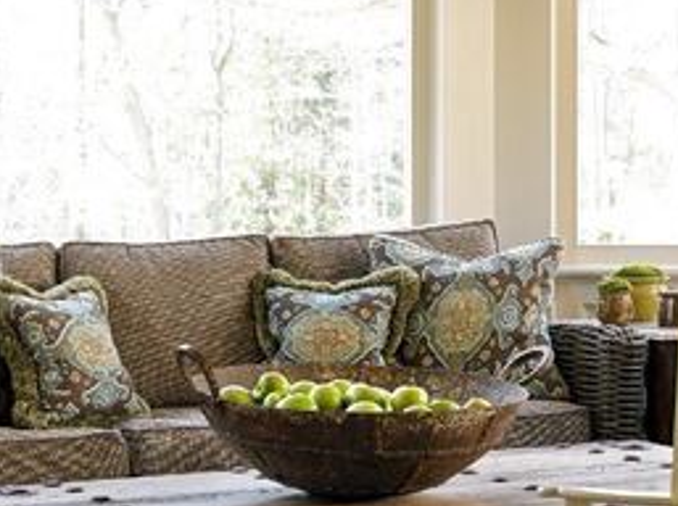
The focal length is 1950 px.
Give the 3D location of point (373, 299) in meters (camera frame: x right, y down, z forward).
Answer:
(0.09, 0.13, 5.38)

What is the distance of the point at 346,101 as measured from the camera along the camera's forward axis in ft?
20.3

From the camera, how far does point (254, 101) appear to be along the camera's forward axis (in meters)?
6.07

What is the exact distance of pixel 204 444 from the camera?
4848mm

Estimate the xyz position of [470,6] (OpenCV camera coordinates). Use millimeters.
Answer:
(415, -778, 6169)

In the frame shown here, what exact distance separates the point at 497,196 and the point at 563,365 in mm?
878

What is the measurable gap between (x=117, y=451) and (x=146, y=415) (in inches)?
11.3

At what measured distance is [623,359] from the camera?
5.35 m

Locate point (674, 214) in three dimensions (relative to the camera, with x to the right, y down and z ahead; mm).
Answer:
(1060, -122, 6243)

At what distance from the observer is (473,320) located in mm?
5407

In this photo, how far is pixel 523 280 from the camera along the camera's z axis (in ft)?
18.0

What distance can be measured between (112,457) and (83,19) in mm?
1640

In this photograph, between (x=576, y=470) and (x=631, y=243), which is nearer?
(x=576, y=470)

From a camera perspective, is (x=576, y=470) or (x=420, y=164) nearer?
(x=576, y=470)

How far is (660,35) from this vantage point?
246 inches

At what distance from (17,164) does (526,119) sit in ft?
5.32

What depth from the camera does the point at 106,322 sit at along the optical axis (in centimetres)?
514

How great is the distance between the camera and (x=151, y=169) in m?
5.92

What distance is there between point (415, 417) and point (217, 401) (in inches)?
15.2

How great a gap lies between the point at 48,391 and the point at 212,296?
0.73 meters
